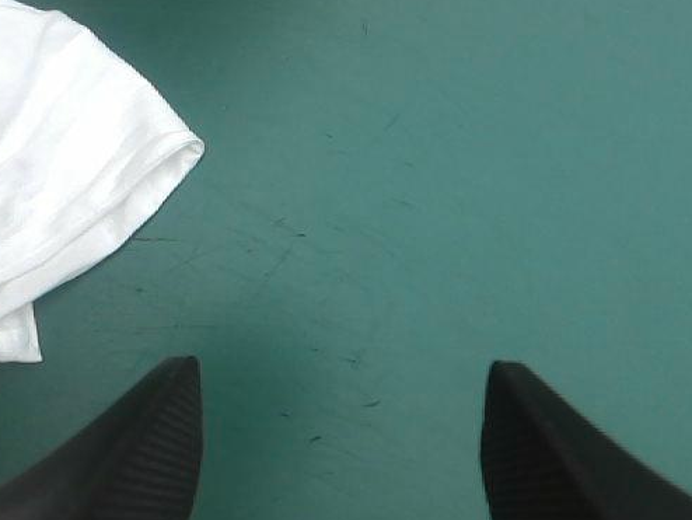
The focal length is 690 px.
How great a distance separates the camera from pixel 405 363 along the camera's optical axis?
0.35 meters

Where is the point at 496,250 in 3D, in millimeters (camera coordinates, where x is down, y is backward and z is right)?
(-5, -367, 80)

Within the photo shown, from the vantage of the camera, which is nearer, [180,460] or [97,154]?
[180,460]

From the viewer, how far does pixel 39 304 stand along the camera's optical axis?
0.33m

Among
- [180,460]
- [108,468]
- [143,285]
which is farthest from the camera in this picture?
[143,285]

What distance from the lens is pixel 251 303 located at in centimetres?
34.3

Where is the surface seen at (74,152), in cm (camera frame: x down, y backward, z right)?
(-5.3, -33.4, -13.2)

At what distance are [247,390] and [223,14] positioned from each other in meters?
0.19

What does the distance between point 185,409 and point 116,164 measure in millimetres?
253

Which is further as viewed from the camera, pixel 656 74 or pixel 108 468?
pixel 656 74

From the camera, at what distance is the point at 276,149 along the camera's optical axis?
0.35 m

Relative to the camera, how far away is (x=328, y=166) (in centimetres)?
35.7

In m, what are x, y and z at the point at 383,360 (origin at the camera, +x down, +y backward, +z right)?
(0.051, -0.351, 0.019)

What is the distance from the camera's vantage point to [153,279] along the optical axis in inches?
13.24

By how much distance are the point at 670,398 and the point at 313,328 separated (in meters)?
0.19

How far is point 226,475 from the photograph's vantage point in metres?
0.33

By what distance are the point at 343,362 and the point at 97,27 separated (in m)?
0.21

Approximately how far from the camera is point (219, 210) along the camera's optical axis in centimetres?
34.5

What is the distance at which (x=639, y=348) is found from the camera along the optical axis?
14.72 inches

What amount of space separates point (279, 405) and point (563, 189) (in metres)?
0.19

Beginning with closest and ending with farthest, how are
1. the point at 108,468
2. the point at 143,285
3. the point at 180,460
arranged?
the point at 108,468, the point at 180,460, the point at 143,285

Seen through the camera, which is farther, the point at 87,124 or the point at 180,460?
the point at 87,124

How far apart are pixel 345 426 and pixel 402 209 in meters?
0.11
